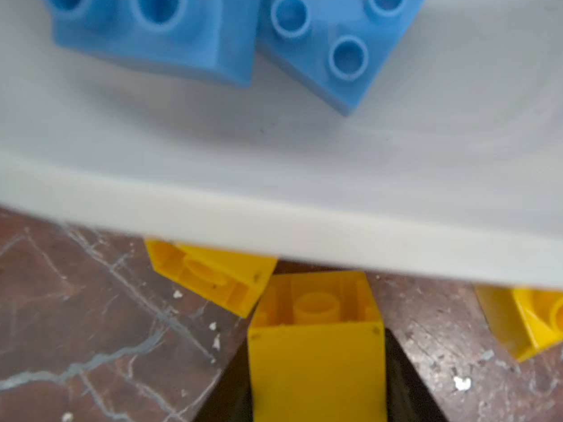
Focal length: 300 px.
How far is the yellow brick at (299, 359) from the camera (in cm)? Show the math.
Real size ~ 3.2 cm
Opposite edges: (249, 361), (384, 358)
Size in pixels = sqrt((384 - 249)**2 + (361 - 358)**2) = 135 px
Distance from the camera = focal length * real size / size in pixels = 300 * 3.2 / 135 = 7.1 cm
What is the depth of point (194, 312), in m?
0.102
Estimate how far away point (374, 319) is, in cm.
7.2
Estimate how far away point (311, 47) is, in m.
0.073
